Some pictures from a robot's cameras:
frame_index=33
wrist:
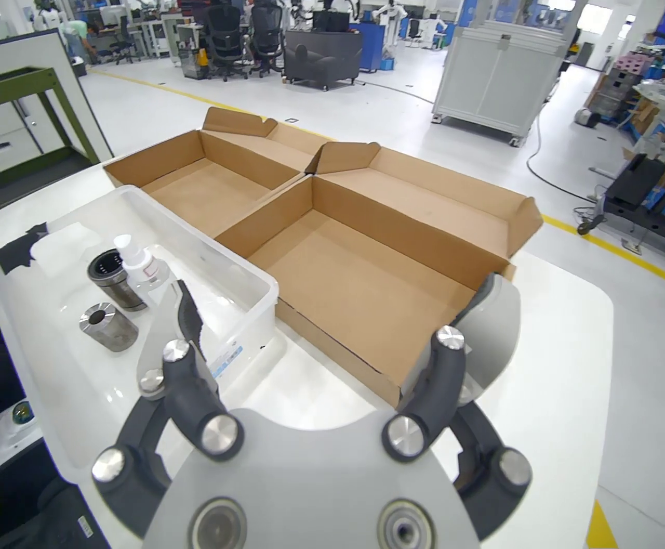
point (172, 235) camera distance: 33.6 cm.
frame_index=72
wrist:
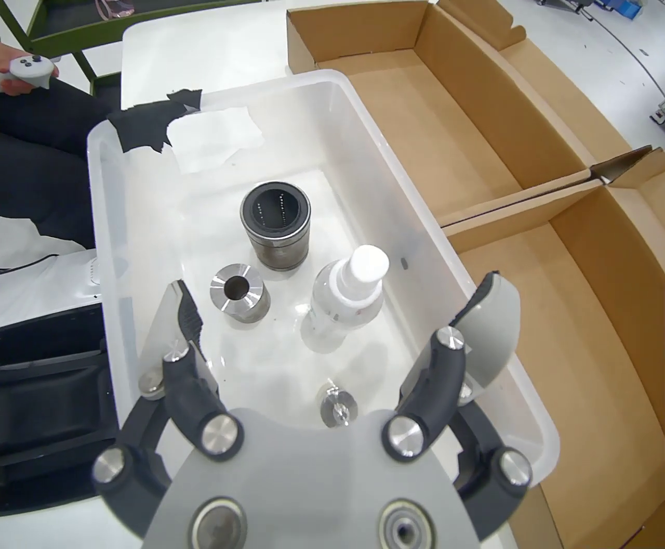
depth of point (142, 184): 21.1 cm.
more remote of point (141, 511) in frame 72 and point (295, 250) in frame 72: Point (295, 250) in frame 72.
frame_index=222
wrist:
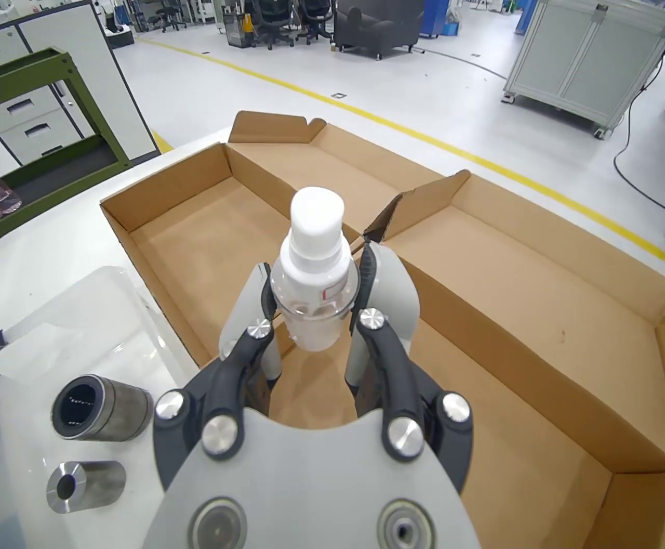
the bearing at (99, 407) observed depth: 18.7 cm.
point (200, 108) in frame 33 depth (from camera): 246.0 cm.
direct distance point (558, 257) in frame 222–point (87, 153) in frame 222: 140.5 cm.
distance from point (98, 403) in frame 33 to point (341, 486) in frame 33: 33.2 cm.
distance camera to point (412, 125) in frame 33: 224.6 cm.
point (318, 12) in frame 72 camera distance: 29.2 cm.
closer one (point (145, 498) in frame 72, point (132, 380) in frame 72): Point (145, 498) in frame 72.
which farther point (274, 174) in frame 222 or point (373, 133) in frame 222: Point (373, 133) in frame 222.
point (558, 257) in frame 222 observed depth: 31.7 cm.
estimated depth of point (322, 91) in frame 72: 20.1 cm.
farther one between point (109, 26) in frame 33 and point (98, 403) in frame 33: Point (109, 26) in frame 33.
